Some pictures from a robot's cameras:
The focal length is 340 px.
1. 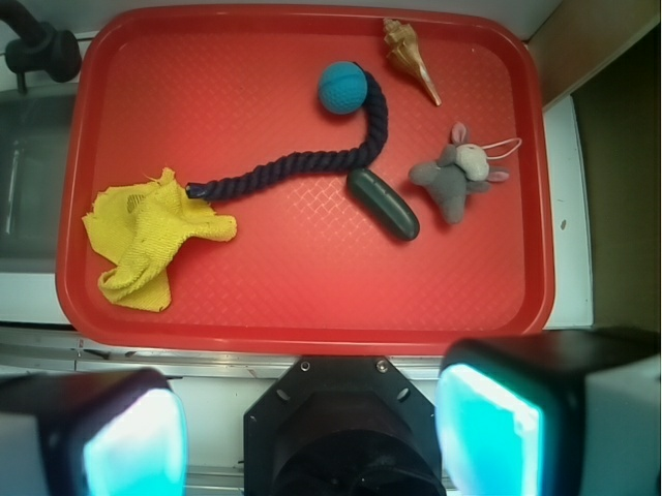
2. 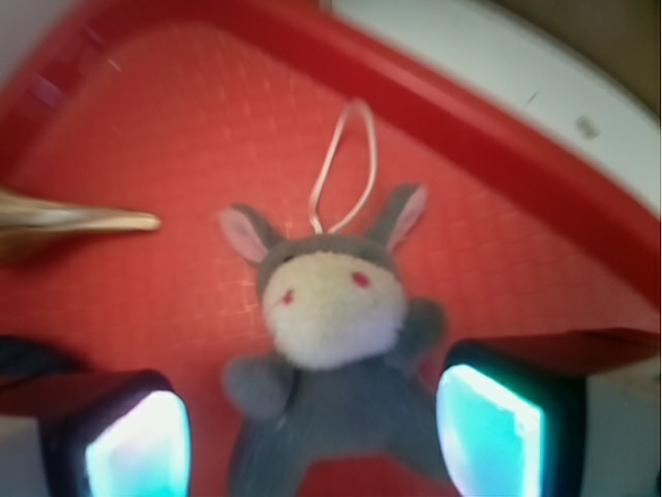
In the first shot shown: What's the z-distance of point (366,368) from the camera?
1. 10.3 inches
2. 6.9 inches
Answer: 1.
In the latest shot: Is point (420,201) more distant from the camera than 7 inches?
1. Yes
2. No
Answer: 2.
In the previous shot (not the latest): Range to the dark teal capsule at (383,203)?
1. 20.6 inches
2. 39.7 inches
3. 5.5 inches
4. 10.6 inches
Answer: 4.
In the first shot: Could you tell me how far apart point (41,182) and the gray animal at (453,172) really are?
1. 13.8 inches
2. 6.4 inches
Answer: 1.
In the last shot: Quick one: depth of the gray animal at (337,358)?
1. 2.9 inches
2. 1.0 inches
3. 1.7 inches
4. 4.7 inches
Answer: 1.
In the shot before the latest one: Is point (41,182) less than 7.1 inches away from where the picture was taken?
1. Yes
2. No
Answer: 2.
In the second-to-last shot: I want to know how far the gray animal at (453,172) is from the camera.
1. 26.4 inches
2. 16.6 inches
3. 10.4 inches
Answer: 3.
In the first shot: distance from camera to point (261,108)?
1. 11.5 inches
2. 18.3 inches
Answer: 1.
